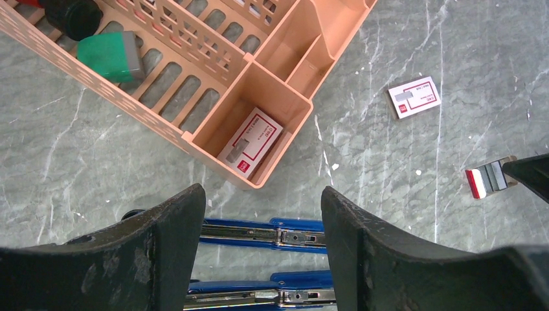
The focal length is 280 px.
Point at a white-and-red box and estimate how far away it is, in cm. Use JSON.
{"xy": [250, 142], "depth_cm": 28.6}
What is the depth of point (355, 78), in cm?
34.4
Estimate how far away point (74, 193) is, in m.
0.260
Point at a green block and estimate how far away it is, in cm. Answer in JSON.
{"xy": [107, 50], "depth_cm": 25.8}
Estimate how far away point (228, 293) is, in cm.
25.5
